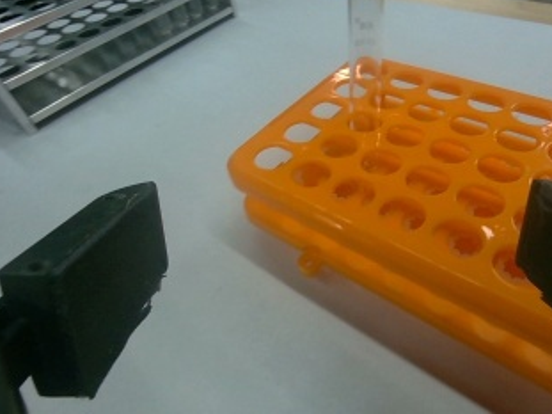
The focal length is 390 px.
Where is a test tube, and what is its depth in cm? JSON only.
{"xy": [368, 15], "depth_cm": 16.3}
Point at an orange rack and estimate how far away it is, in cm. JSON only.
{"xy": [393, 198], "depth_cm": 15.6}
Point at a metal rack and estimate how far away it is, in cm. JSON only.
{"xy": [38, 45], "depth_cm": 29.5}
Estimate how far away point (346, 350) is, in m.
0.166
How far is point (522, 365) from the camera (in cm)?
13.3
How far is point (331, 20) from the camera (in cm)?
39.6
